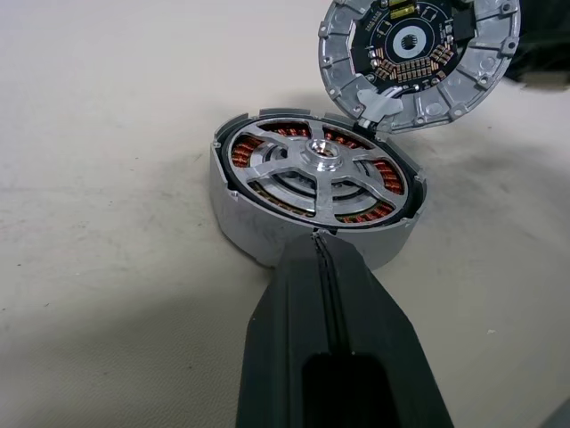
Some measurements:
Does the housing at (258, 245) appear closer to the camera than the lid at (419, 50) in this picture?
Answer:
Yes.
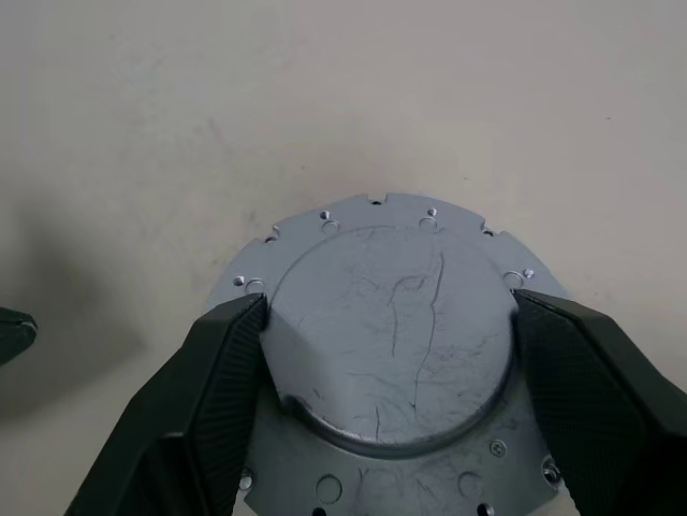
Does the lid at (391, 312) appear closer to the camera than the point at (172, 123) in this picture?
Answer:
Yes.
